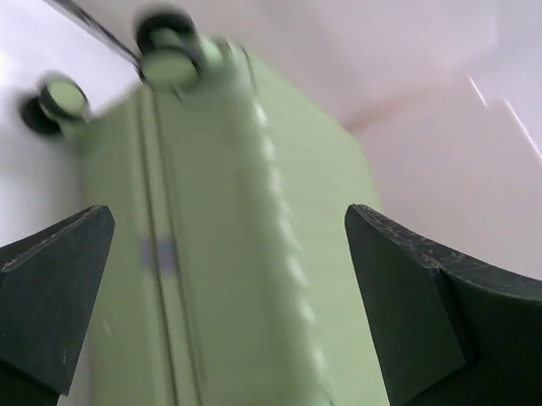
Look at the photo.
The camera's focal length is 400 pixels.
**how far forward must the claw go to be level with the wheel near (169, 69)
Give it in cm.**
Still 18 cm.

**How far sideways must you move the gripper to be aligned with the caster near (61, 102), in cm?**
Probably 20 cm to the left.

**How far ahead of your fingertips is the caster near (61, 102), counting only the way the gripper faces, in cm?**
25 cm.

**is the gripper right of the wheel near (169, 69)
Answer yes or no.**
yes

